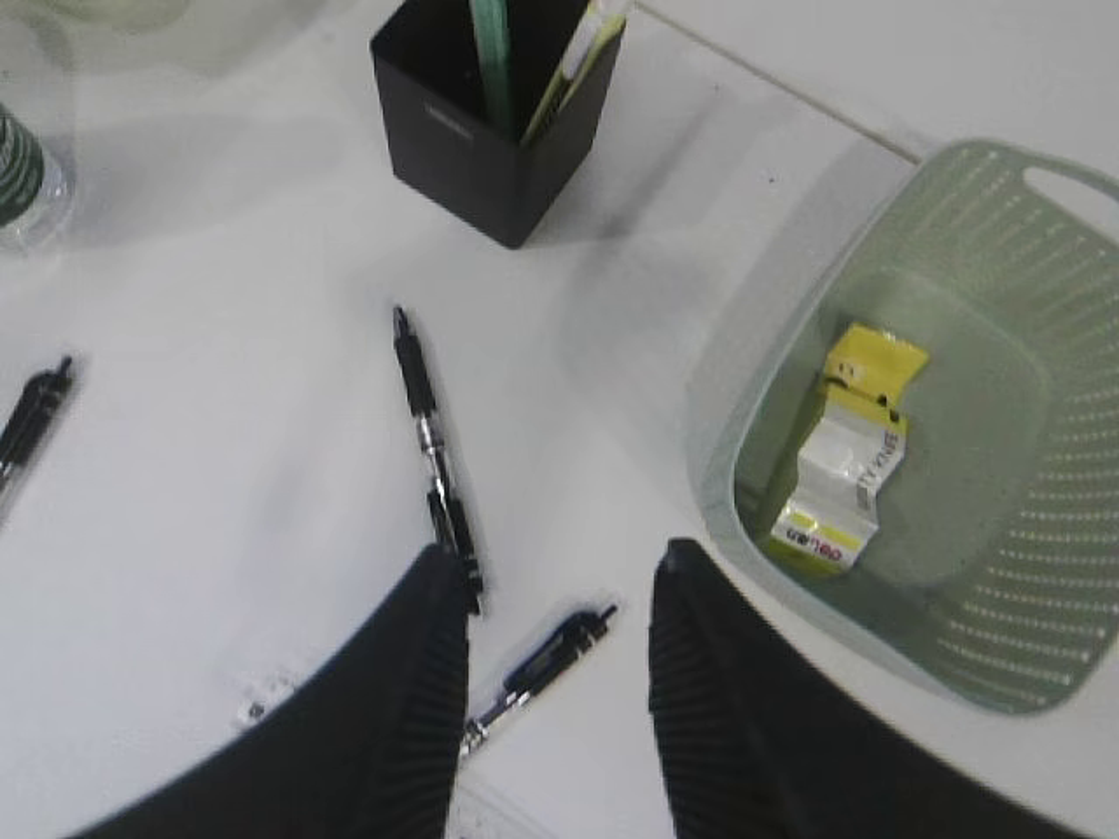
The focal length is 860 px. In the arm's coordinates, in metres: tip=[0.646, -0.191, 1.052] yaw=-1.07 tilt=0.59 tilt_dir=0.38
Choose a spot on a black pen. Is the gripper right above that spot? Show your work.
Black pen: at (448, 516)
Going straight down, the gripper lands at: (494, 534)
Error right in the picture ~ -0.021 m
Error up in the picture ~ 0.008 m
Picture right, in the arm's axes = (cos(yaw), sin(yaw)) = (cos(-1.07), sin(-1.07)) = (0.480, -0.877)
Picture up, in the arm's axes = (-sin(yaw), cos(yaw)) = (0.877, 0.480)
Move = error right * picture right + error up * picture up = -0.021 * (0.480, -0.877) + 0.008 * (0.877, 0.480) = (-0.003, 0.022) m
Goal = tip + move = (0.646, -0.191) + (-0.003, 0.022) = (0.643, -0.169) m
Length of the move = sqrt((-0.003)**2 + 0.022**2) = 0.022 m
Lined up (within 0.02 m)? 0.022 >= 0.02, so no
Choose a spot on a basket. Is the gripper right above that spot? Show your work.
Basket: at (981, 593)
Going straight down, the gripper lands at: (494, 534)
Error right in the picture ~ 0.213 m
Error up in the picture ~ -0.027 m
Picture right, in the arm's axes = (cos(yaw), sin(yaw)) = (cos(-1.07), sin(-1.07)) = (0.480, -0.877)
Picture up, in the arm's axes = (-sin(yaw), cos(yaw)) = (0.877, 0.480)
Move = error right * picture right + error up * picture up = 0.213 * (0.480, -0.877) + (-0.027) * (0.877, 0.480) = (0.079, -0.200) m
Goal = tip + move = (0.646, -0.191) + (0.079, -0.200) = (0.725, -0.391) m
Length of the move = sqrt(0.079**2 + (-0.200)**2) = 0.215 m
Lined up (within 0.02 m)? 0.215 >= 0.02, so no
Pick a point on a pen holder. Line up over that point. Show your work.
Pen holder: at (448, 152)
Going straight down, the gripper lands at: (494, 534)
Error right in the picture ~ -0.022 m
Error up in the picture ~ 0.158 m
Picture right, in the arm's axes = (cos(yaw), sin(yaw)) = (cos(-1.07), sin(-1.07)) = (0.480, -0.877)
Picture up, in the arm's axes = (-sin(yaw), cos(yaw)) = (0.877, 0.480)
Move = error right * picture right + error up * picture up = -0.022 * (0.480, -0.877) + 0.158 * (0.877, 0.480) = (0.128, 0.095) m
Goal = tip + move = (0.646, -0.191) + (0.128, 0.095) = (0.774, -0.096) m
Length of the move = sqrt(0.128**2 + 0.095**2) = 0.159 m
Lined up before the move (within 0.02 m)? 0.159 >= 0.02, so no
